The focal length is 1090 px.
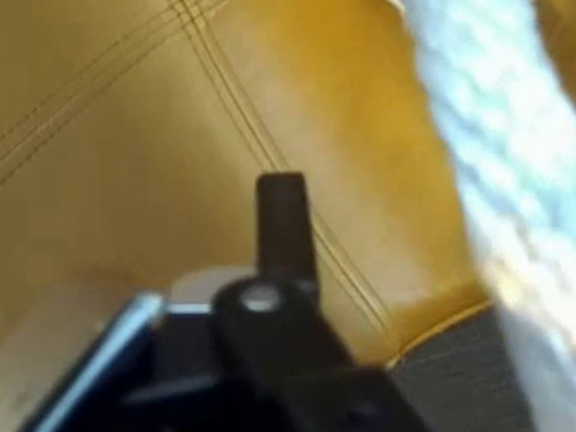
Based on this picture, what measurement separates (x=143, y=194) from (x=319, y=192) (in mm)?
109

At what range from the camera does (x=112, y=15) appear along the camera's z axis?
493 millimetres

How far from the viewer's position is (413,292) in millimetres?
570

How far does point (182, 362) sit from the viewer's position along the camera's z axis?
12.5cm

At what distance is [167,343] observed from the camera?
5.00 inches

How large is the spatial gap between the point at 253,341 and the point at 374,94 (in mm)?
430

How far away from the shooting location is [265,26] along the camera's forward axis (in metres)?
0.535

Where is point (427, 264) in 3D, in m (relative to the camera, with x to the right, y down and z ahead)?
(0.071, 0.024, 0.564)

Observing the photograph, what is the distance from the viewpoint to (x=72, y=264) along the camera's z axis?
0.436 m

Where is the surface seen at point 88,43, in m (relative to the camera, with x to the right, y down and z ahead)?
(-0.088, -0.076, 0.478)

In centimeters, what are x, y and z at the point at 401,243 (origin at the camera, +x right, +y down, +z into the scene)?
(5.8, 1.4, 56.3)

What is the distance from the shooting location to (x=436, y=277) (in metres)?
0.566

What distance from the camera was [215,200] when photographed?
0.520m

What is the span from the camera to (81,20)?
476mm
